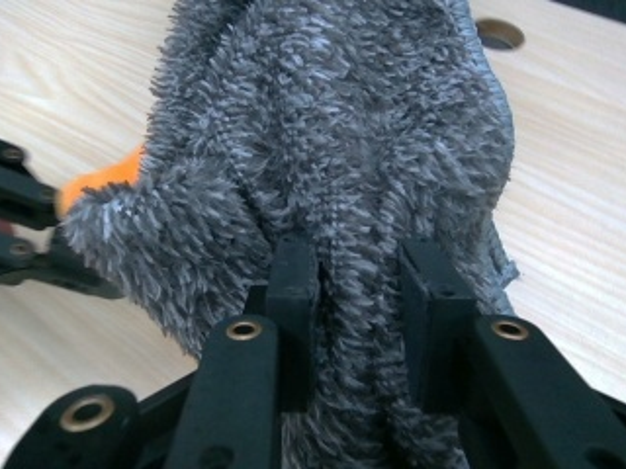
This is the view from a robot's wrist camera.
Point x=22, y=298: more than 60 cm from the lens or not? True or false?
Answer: false
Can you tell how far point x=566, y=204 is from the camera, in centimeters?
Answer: I'd say 27.6 cm.
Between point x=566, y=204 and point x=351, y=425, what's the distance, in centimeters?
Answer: My estimate is 25.2 cm.
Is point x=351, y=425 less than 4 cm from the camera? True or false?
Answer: false
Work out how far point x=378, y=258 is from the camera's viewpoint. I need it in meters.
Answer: It's 0.095 m away.
